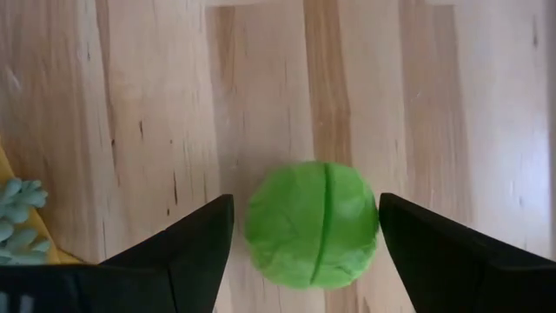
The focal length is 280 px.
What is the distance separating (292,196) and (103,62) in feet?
0.336

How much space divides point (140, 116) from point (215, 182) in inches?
1.76

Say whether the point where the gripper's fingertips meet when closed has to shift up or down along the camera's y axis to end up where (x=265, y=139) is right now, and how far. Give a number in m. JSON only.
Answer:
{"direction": "up", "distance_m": 0.027}

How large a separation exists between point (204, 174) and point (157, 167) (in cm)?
2.1

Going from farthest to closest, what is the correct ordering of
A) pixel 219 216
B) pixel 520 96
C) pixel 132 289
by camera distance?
pixel 520 96 → pixel 219 216 → pixel 132 289

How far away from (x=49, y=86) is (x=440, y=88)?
0.179 metres

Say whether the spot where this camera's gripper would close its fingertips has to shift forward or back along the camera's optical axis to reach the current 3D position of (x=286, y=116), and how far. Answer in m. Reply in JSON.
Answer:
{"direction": "forward", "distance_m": 0.022}

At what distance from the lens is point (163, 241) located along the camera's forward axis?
6.8 cm

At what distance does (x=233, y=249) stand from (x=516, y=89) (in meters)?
0.160

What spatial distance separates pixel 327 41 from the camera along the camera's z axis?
0.427ft

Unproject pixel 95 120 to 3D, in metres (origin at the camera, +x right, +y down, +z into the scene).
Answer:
(-0.083, -0.016, 0.124)

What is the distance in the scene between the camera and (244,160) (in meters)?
0.132

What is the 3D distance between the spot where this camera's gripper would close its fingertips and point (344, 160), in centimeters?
3.6

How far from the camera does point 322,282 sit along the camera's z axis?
9.9 cm

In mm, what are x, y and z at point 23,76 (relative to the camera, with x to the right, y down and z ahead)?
(-112, -35, 120)

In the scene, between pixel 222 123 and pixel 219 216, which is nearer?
pixel 219 216

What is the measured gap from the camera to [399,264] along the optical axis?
0.091m

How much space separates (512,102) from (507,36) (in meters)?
0.032

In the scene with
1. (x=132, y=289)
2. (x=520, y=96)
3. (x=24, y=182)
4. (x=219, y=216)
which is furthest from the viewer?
(x=520, y=96)

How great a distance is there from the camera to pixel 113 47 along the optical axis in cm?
12.3

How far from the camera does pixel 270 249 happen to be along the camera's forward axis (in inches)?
3.81

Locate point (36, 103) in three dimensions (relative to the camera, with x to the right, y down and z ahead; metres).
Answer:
(-0.108, -0.024, 0.122)

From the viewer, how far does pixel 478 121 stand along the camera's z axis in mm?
139

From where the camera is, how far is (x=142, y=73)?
0.408 feet

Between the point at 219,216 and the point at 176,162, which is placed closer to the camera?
the point at 219,216

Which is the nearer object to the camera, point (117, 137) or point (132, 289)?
point (132, 289)

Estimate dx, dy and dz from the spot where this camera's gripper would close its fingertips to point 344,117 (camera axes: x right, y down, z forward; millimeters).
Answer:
(19, -37, 24)
